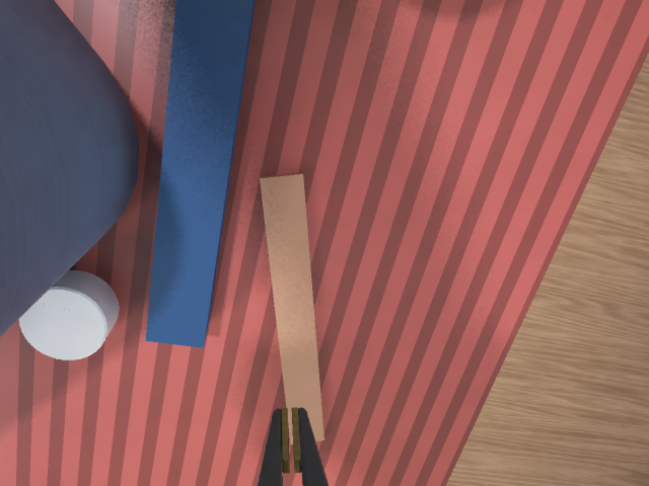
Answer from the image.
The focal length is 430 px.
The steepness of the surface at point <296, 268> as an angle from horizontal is 0 degrees.
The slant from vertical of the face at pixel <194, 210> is 90 degrees.
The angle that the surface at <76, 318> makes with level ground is 0 degrees.
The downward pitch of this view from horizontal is 68 degrees.
